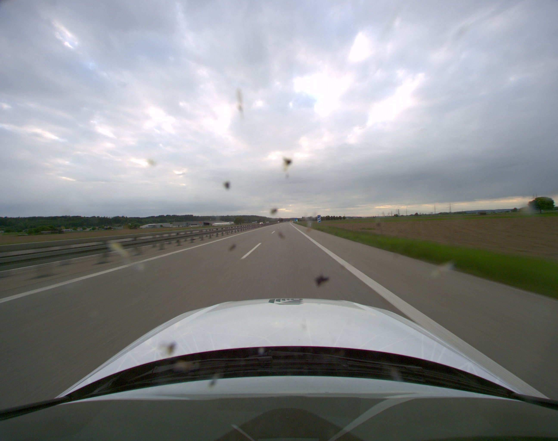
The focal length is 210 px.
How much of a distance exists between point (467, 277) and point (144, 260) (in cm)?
1093

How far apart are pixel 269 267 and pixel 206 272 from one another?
2.00 m

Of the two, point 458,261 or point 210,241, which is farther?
point 210,241

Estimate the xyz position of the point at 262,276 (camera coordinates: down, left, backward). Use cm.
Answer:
(157, 57, -579)

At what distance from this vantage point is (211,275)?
5.94m

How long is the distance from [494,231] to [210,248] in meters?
38.8

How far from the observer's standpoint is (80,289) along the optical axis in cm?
492

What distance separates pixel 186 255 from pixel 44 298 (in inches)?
211

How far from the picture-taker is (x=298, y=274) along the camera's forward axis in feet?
19.4

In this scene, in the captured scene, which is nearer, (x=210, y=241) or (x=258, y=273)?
(x=258, y=273)

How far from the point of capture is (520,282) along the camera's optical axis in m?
4.63

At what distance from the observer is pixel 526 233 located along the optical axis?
2643cm

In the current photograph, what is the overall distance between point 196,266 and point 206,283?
2392mm

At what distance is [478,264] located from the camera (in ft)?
19.0

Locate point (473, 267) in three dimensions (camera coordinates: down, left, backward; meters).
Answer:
(1.35, -5.35, -5.87)

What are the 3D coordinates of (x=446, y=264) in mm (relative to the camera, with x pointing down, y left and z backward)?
(1467, -5341, -6824)

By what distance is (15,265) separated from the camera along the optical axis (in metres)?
5.44

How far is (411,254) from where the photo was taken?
28.3 ft

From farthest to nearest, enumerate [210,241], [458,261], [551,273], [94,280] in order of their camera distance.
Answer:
[210,241] → [458,261] → [94,280] → [551,273]

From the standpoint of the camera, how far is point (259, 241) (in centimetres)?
1624

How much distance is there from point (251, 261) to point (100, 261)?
692 cm

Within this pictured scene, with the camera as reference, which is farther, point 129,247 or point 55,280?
point 129,247

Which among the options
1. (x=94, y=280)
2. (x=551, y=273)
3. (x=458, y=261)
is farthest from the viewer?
(x=458, y=261)
